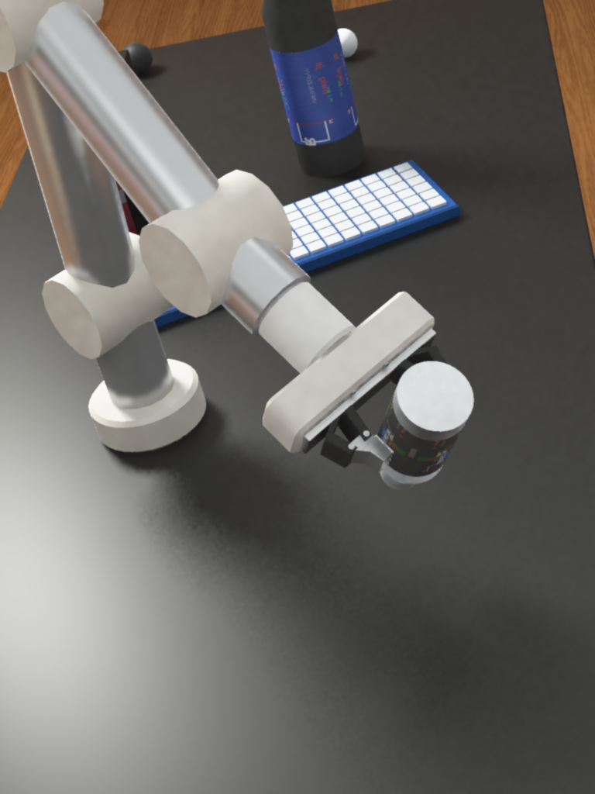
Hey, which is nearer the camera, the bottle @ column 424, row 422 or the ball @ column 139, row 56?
the bottle
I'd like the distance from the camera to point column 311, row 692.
109.5 centimeters
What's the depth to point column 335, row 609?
115.9 centimeters
